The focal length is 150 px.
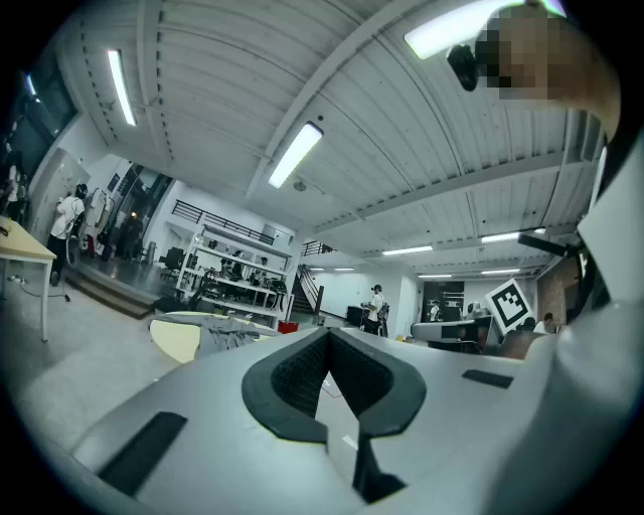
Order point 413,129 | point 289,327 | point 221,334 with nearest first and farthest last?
point 221,334 < point 413,129 < point 289,327

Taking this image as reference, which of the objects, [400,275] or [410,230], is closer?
[410,230]

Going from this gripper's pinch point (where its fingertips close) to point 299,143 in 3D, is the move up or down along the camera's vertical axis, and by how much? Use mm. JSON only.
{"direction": "up", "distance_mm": 1178}

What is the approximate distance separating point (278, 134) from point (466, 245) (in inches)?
160.62

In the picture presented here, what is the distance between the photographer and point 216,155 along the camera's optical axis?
1.962m

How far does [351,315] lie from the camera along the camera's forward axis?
5.504 meters

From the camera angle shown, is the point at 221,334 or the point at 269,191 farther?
the point at 269,191

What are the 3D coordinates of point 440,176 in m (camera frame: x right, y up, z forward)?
(1.521, 1.045, 1.599)

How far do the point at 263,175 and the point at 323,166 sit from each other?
1.146 m

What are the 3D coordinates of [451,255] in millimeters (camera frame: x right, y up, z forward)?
(3696, -29, 3719)

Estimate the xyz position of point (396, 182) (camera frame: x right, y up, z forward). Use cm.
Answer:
(103.0, 105.0, 195.4)

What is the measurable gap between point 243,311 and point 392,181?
339.6 centimetres

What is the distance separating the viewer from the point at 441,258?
4042mm

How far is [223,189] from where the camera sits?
2.760 metres

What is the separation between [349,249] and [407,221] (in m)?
2.226

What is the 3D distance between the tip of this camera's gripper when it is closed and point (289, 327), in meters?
2.858

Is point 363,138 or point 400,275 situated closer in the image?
point 363,138

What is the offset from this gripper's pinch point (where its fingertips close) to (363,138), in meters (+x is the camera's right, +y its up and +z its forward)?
(0.425, 1.383, 1.338)

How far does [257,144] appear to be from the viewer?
5.657 ft

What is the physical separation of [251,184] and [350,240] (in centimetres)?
300.2

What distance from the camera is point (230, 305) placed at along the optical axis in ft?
7.431

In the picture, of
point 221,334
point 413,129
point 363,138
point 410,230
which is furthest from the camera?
point 410,230

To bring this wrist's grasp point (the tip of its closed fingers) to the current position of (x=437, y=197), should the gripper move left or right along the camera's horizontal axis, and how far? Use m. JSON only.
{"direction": "right", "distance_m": 1.533}

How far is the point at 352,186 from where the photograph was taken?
229.0 cm

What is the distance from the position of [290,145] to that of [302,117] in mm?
391

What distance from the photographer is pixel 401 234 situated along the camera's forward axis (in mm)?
3355

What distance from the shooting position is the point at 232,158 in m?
2.022
